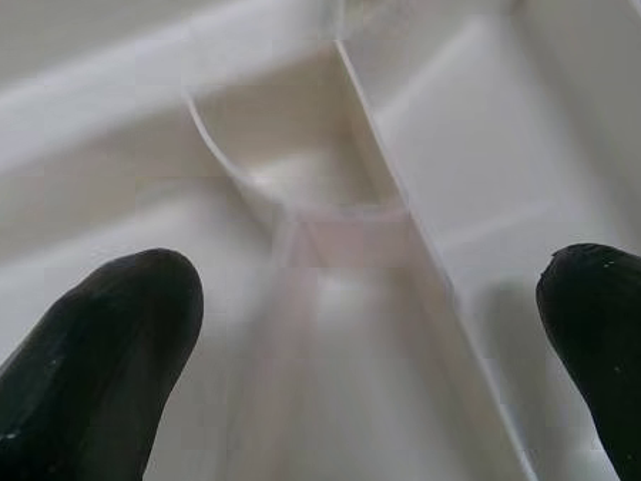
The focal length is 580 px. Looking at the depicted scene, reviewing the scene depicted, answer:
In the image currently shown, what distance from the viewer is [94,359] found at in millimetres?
65

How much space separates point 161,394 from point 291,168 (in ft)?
0.210

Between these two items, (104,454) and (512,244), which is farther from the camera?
(512,244)

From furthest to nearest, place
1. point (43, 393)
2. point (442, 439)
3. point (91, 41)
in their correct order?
point (91, 41) → point (442, 439) → point (43, 393)

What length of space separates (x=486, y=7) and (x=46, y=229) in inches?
4.56

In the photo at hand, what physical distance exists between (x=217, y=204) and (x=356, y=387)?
0.167 ft

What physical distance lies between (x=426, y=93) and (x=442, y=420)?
0.073 m

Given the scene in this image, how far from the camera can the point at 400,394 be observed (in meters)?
0.118

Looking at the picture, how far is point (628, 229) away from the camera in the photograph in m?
0.115

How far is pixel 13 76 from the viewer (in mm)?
150

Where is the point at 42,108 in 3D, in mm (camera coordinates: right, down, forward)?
(-72, -34, 149)

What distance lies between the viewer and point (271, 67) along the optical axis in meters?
0.117

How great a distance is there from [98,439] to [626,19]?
0.117 m

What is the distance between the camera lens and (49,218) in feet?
0.442

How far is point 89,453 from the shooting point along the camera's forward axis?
2.41 inches

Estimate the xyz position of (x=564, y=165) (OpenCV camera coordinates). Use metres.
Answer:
(0.053, -0.016, 0.122)

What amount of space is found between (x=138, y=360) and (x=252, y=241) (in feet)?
0.178

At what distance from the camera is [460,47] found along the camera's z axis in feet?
0.441

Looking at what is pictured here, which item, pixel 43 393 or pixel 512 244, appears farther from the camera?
pixel 512 244

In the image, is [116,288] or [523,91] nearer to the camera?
[116,288]

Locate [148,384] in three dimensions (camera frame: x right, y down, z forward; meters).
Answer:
(-0.023, 0.020, 0.078)

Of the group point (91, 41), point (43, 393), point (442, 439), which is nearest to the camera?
point (43, 393)

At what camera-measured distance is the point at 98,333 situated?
0.068 meters
